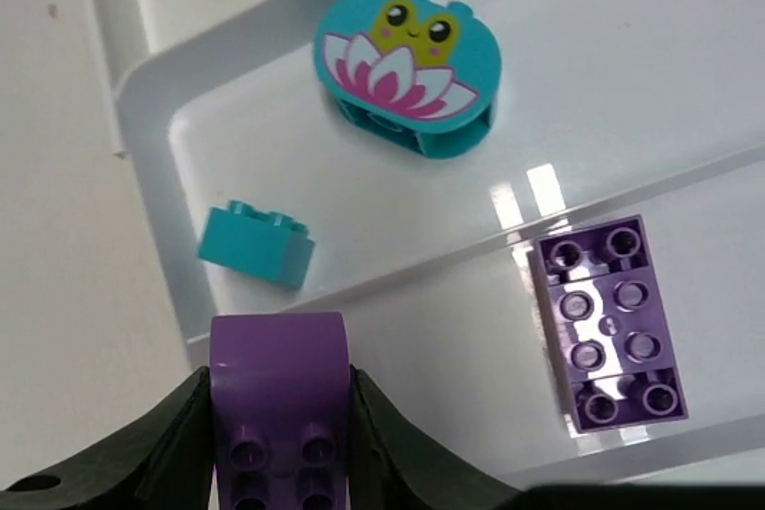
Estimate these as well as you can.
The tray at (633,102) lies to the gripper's right.
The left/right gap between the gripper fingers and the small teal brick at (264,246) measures 0.9 cm left.
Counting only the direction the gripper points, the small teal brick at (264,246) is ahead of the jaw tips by 6.0 cm.
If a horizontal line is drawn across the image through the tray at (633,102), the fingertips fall below it.
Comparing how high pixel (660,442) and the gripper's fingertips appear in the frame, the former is lower.
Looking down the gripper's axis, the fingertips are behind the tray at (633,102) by 9.5 cm.
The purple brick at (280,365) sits 2.4 cm from the gripper's fingertips.
